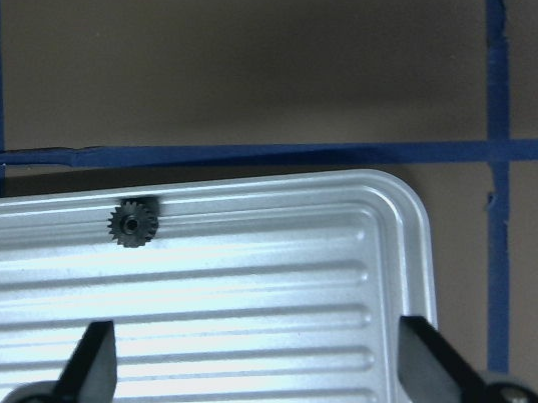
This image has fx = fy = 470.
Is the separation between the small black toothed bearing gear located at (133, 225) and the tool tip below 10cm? yes
